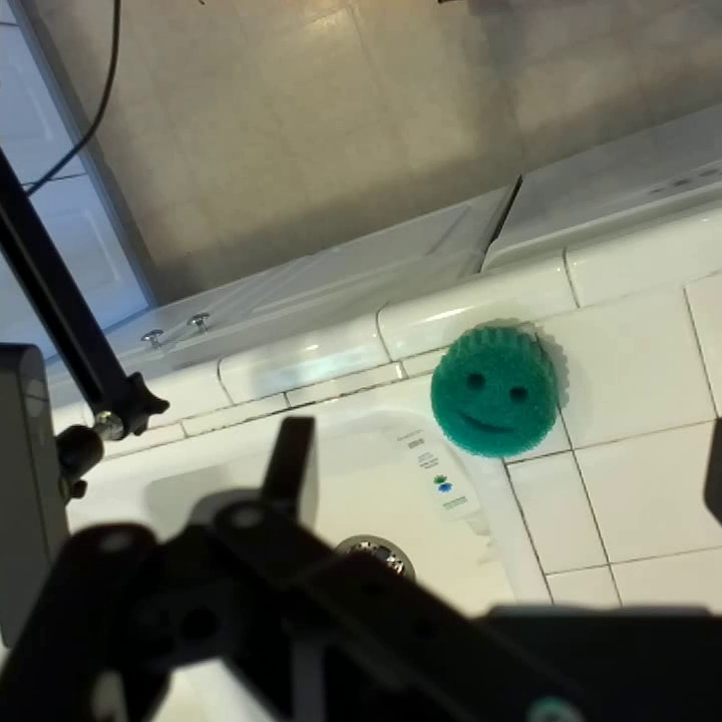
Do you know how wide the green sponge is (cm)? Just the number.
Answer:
9.4
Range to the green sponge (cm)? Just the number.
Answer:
55.9
